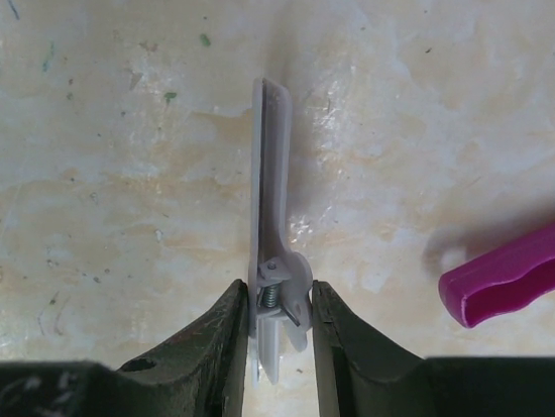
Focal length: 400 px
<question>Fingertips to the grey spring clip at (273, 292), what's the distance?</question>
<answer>0.8 centimetres</answer>
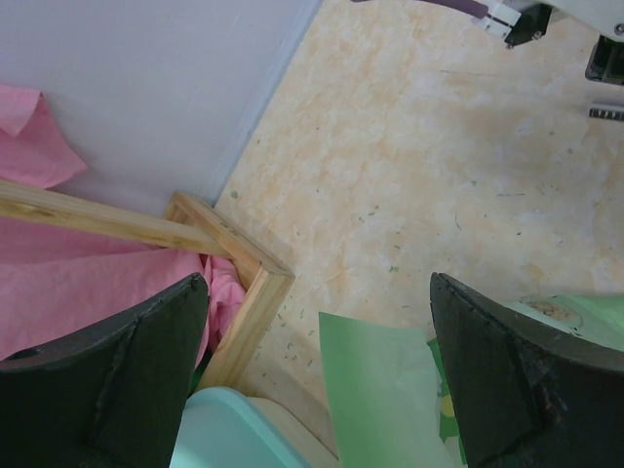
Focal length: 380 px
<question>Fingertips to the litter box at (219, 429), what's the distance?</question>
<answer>28.0 centimetres</answer>
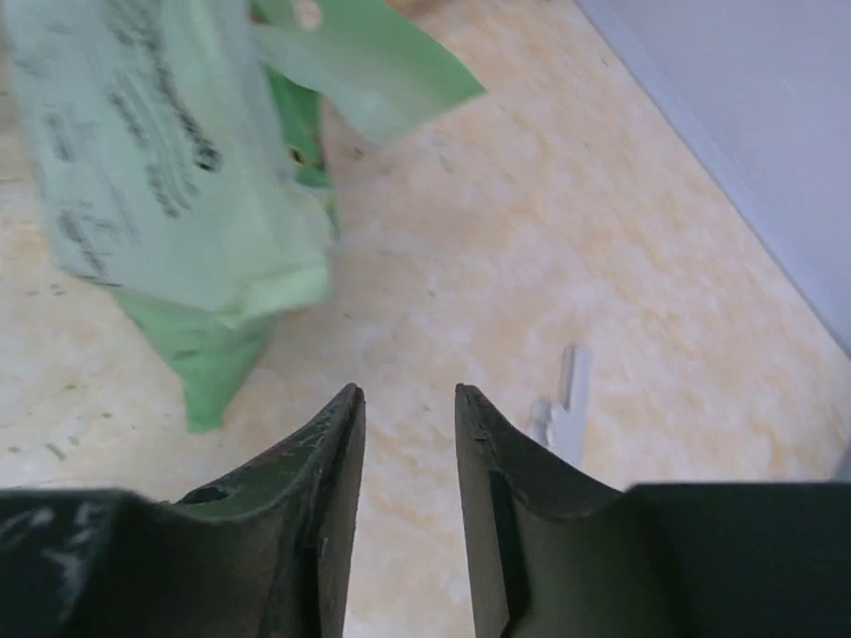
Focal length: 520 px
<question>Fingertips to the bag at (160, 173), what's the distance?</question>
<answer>11.6 centimetres</answer>
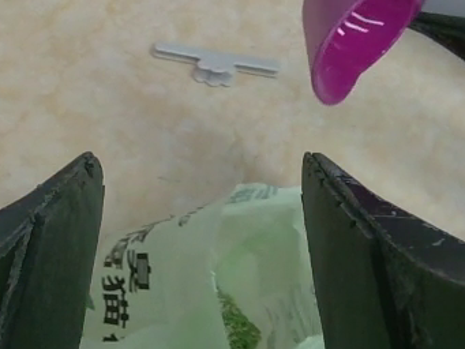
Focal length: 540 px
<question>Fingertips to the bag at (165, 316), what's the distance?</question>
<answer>13.5 centimetres</answer>
